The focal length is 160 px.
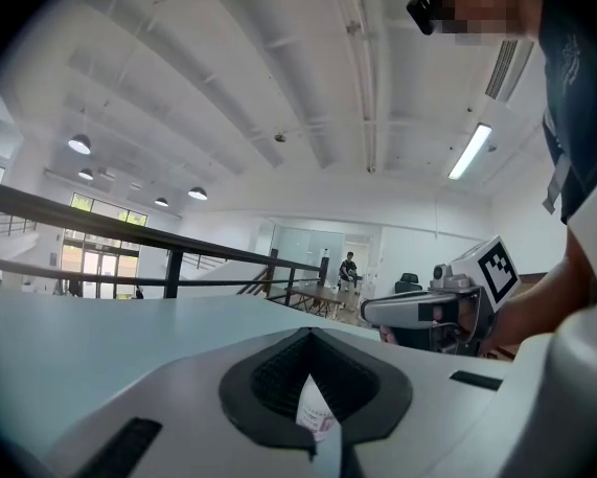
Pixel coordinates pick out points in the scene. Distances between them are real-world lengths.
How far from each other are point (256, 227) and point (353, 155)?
3.343 m

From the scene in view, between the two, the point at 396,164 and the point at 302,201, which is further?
the point at 302,201

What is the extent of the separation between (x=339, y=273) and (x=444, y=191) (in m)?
3.597

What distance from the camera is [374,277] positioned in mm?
3934

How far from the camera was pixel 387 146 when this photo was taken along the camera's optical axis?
8.925ft

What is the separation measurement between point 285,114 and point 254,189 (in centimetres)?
244.3

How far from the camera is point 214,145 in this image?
12.632 feet

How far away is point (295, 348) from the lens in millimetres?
87

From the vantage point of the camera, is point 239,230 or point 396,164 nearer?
point 396,164

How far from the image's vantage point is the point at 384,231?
324.7cm

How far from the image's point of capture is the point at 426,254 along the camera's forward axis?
8.946 feet

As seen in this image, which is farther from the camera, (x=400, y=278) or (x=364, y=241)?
(x=364, y=241)

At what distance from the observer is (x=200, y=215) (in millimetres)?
5586

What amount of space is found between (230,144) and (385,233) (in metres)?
4.535

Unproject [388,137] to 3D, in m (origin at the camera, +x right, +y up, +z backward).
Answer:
(1.676, 1.964, -2.487)

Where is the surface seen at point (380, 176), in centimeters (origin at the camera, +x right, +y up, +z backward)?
(193.5, 153.5, -341.1)

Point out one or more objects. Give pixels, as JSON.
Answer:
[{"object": "container", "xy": [317, 410]}]

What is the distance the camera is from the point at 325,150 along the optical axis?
3.520 meters
